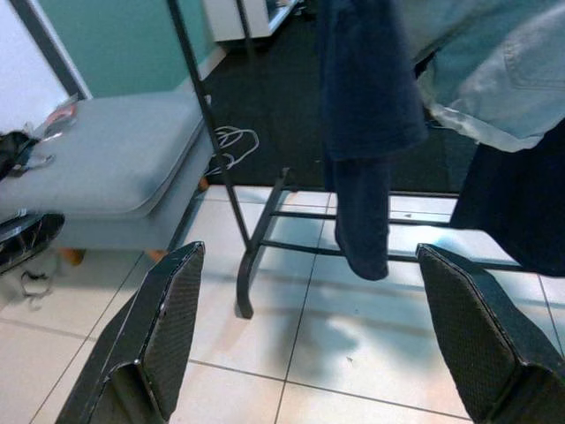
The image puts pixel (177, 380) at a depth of 3.3 inches.
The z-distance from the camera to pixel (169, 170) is 35.2 inches.
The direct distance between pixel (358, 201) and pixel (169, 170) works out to 22.0 inches.
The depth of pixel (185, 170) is 39.5 inches.
